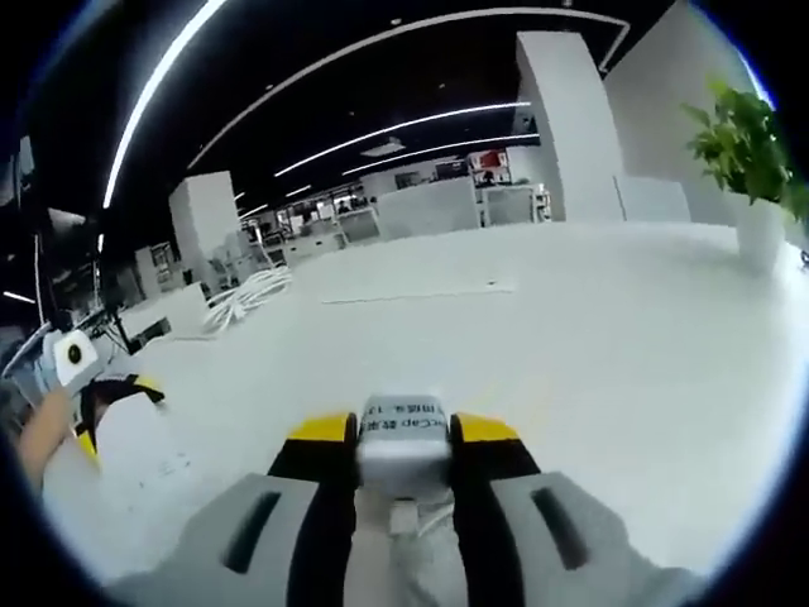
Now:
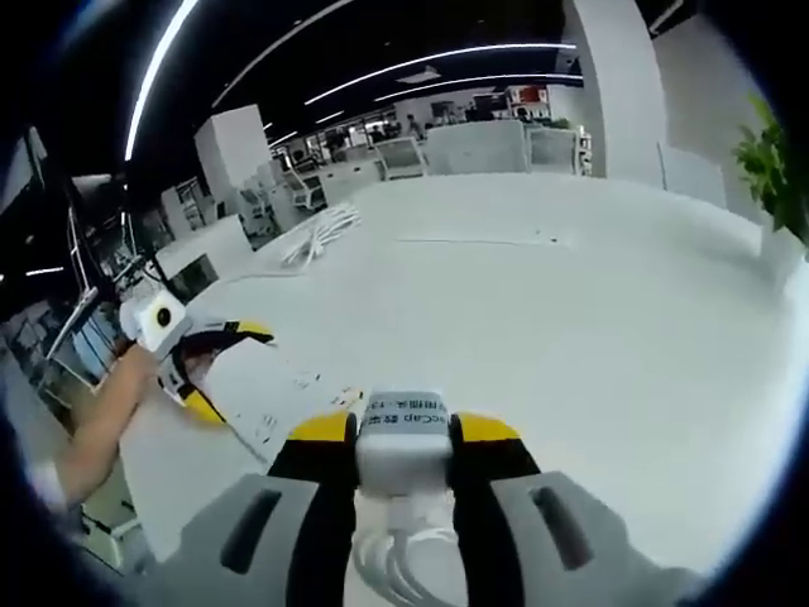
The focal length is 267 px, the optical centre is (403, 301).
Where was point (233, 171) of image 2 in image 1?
[203, 238]
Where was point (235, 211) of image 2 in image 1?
[200, 279]
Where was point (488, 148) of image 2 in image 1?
[441, 210]
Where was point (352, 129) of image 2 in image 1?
[320, 204]
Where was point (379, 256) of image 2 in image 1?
[296, 319]
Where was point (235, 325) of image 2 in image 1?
[134, 378]
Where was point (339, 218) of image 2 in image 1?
[268, 282]
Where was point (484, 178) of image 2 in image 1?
[433, 239]
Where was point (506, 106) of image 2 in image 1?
[467, 173]
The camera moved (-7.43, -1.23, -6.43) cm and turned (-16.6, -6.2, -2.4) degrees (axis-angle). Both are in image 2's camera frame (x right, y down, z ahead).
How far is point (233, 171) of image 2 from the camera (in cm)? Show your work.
Same point in image 1: (203, 238)
Lens distortion: too large to triangulate
Estimated depth ≈ 331.9 cm
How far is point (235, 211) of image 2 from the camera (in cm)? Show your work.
Same point in image 1: (200, 279)
Lens distortion: too large to triangulate
Estimated depth ≈ 367.2 cm
